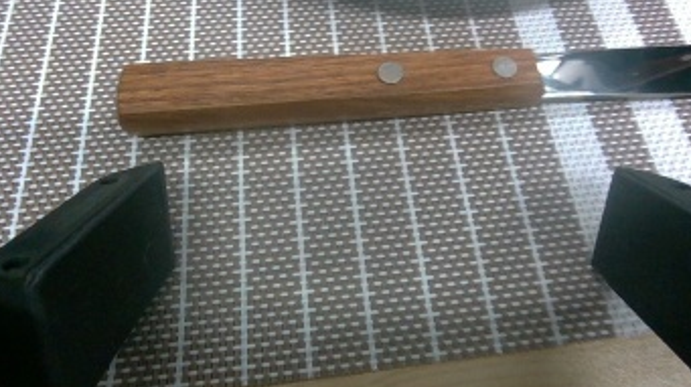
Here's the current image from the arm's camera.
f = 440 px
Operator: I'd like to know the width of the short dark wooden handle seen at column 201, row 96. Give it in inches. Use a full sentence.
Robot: The width across the short dark wooden handle seen at column 201, row 96 works out to 0.6 inches.
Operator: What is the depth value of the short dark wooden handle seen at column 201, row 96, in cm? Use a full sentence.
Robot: Seen from the camera, the short dark wooden handle seen at column 201, row 96 lies at a depth of 9.7 centimetres.
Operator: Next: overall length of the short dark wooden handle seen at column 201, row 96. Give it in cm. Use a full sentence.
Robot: The object referred to as the short dark wooden handle seen at column 201, row 96 is roughly 9.5 centimetres long.
